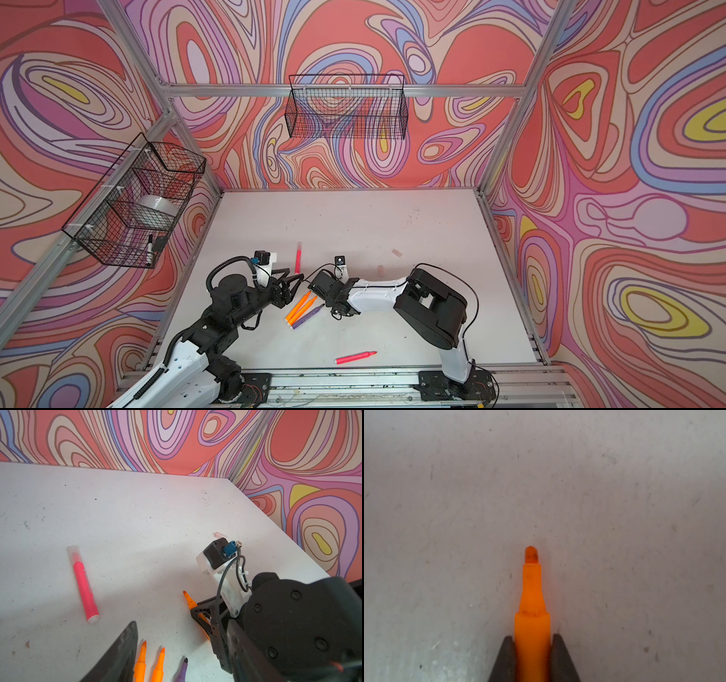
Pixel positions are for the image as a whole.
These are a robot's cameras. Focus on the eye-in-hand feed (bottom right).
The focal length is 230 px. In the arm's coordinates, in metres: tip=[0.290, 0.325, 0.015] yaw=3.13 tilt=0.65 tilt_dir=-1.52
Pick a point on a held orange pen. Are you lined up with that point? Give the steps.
Held orange pen: pixel (532, 619)
Going straight down, the gripper lands at: (533, 648)
Offset right in the image ≈ 0.000 m
Offset up in the image ≈ 0.013 m
Image right, in the arm's axes = (cos(yaw), sin(yaw)) = (cos(3.13), sin(3.13)) = (-1.000, 0.012)
Image up, in the arm's axes = (-sin(yaw), cos(yaw)) = (-0.012, -1.000)
Move = offset right · image right + offset up · image up = 0.000 · (-1.000, 0.012) + 0.013 · (-0.012, -1.000) = (0.000, -0.013) m
Goal = tip + move = (0.290, 0.325) + (0.000, -0.013) = (0.290, 0.312) m
Distance to move = √(0.000² + (-0.013)²) = 0.013 m
Lined up (within 0.02 m)? 0.013 < 0.02, so yes
